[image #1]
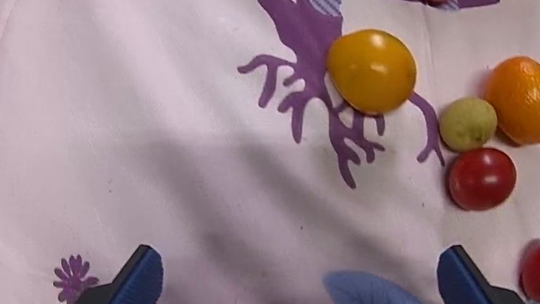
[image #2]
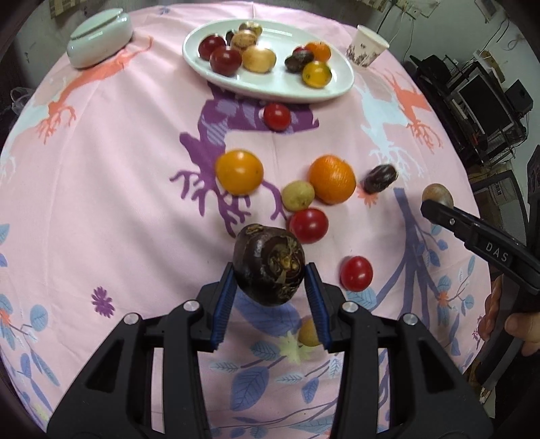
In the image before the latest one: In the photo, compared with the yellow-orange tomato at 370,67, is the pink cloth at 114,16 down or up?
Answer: Up.
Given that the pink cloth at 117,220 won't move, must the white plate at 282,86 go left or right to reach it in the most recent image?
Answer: Left.
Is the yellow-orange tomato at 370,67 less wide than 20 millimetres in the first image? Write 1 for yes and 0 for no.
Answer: 0
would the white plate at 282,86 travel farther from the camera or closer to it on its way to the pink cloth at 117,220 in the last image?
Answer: Closer.
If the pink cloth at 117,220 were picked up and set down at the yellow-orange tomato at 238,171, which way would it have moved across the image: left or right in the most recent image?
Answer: Right.
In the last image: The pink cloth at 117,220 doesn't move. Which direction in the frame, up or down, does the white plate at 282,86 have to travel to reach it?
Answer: Down.
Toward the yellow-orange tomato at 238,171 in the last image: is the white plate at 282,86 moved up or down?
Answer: Down.
